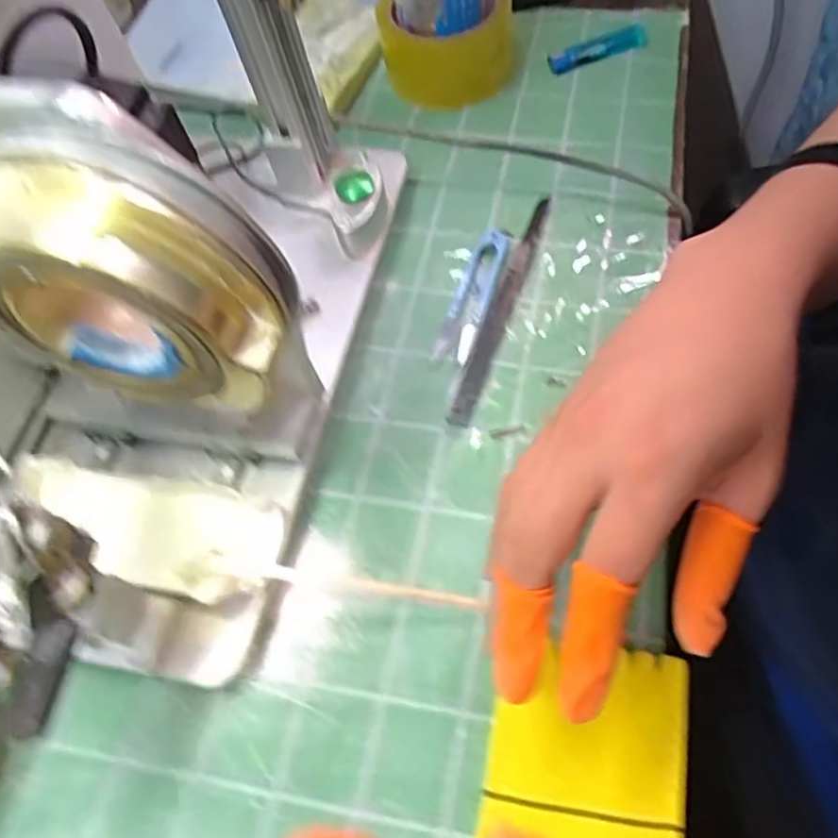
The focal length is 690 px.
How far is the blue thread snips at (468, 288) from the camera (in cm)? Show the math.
Endpoints: (500, 229), (448, 356)
Real size ≈ 8.5 cm
Apparent size = √((500 - 448)² + (356 - 229)²) = 137 px
Depth = focal length · real size / apparent size = 690 · 8.5 / 137 = 42.8 cm
